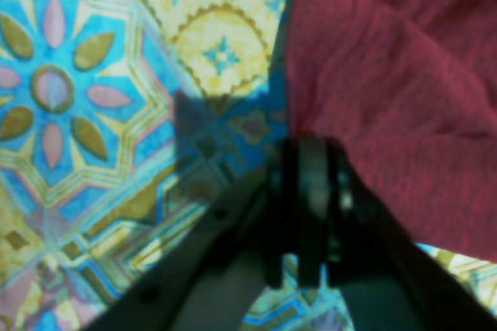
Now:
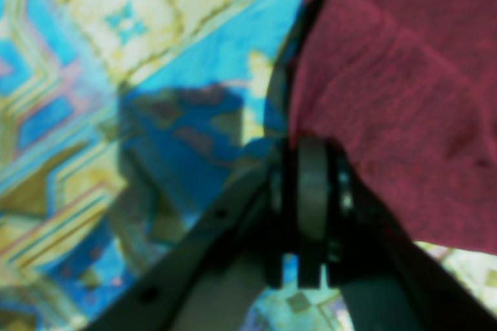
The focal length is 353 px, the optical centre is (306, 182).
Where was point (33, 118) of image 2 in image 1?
[146, 139]
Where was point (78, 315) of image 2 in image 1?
hidden
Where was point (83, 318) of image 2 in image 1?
hidden
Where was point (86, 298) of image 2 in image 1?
hidden
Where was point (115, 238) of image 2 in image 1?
hidden
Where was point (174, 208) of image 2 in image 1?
hidden
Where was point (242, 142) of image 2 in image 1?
hidden
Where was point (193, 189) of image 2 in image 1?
hidden
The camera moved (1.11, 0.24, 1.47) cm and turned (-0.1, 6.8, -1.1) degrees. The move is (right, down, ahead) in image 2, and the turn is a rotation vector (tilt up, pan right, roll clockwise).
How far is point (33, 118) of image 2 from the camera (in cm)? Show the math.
Match in image 1: (146, 139)
Lens distortion: small
Without the rotation = (146, 139) rotated by (0.1, -6.8, 1.1) degrees = (93, 132)
Parallax in x = 93 - 33 = 60 px
Pixels from centre = 93 - 306 = -213 px
Depth = (focal length * move right - pixels from centre * move ahead) / parallax = (353 * 1.11 - (-213) * 1.47) / 60 = (391.83 - (-313.11)) / 60 = 704.94 / 60 = 11.7 cm
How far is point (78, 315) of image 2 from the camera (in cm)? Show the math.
Match in image 1: hidden, so can't triangulate
Depth by eye ≈ 13.0 cm
